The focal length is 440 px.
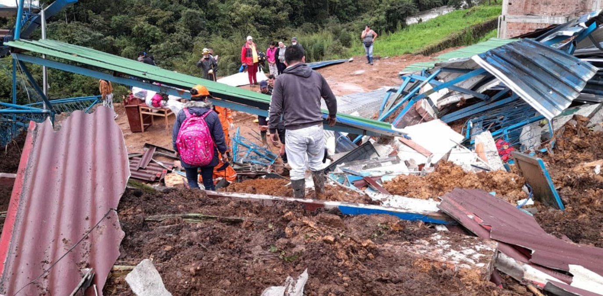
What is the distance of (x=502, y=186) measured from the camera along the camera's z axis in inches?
212

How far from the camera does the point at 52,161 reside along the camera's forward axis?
10.5 ft

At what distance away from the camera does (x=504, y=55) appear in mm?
7020

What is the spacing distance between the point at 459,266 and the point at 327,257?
32.9 inches

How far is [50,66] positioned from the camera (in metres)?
5.49

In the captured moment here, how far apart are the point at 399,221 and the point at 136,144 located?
24.7 feet

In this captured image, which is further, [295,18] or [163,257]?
[295,18]

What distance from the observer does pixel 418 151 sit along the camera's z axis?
22.4ft

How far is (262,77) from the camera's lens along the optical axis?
13805 millimetres

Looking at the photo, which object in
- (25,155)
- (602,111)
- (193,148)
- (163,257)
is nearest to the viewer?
(163,257)

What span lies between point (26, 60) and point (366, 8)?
28581 millimetres

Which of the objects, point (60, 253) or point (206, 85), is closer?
point (60, 253)

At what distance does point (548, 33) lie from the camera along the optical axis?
8469 mm

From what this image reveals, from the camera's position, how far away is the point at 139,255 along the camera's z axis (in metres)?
2.62

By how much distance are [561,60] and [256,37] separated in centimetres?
1797

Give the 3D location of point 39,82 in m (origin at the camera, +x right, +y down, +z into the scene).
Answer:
(-9.48, -2.39, 15.89)

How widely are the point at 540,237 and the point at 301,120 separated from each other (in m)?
2.20

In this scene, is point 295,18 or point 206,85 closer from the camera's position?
point 206,85

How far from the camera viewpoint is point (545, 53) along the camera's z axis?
7.21 meters

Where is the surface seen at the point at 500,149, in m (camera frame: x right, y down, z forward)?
(3.11, 0.02, 6.88)

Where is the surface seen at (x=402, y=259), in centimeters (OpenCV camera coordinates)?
(65, 72, 283)

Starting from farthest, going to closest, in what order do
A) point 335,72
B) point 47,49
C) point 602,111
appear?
point 335,72 → point 602,111 → point 47,49

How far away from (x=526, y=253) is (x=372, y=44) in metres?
13.1
